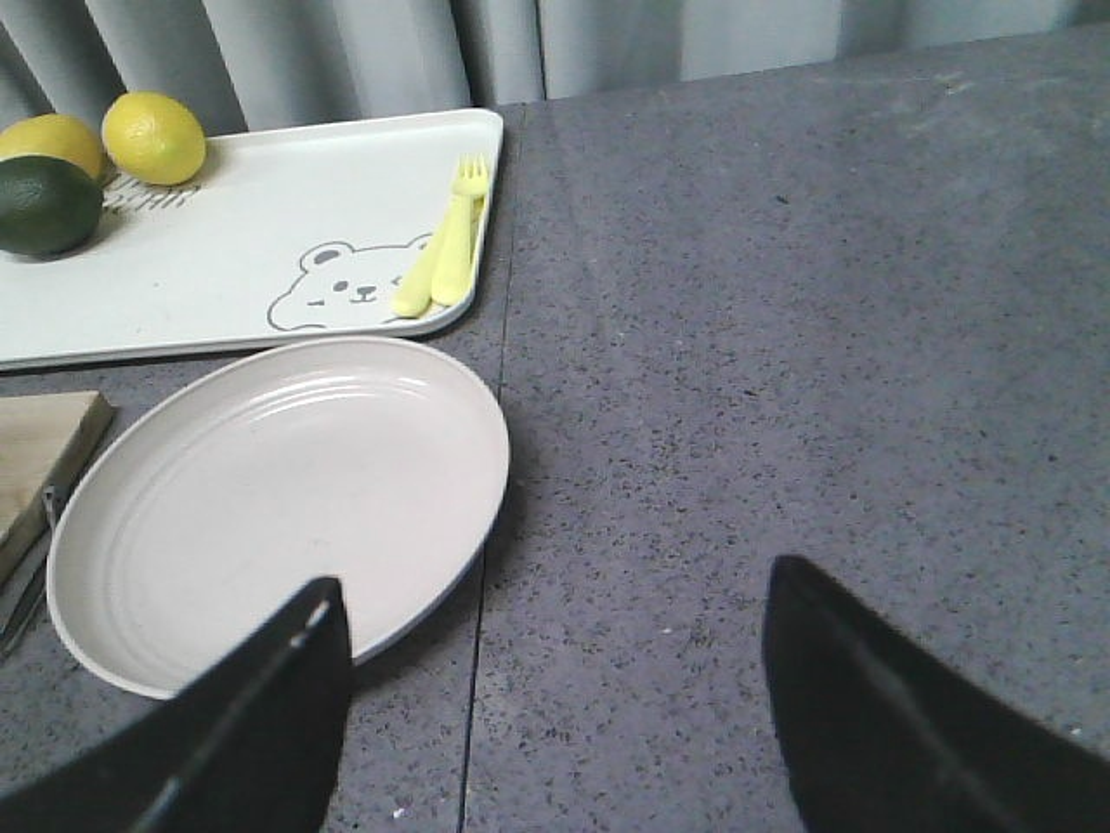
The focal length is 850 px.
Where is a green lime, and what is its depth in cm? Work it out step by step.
Pixel: (52, 200)
Edge pixels: (51, 157), (51, 254)
Apparent span = 254 - 157 = 97 px
True span ≈ 6.4 cm
Depth = focal length · true span / apparent span = 850 · 6.4 / 97 = 56.1 cm
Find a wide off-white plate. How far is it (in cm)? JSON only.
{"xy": [349, 459], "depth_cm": 41.0}
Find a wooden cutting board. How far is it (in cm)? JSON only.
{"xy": [52, 432], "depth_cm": 43.8}
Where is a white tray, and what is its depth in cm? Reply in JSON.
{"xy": [255, 252], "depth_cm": 56.6}
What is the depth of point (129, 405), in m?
0.471
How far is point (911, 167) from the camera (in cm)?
53.5
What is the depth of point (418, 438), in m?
0.411
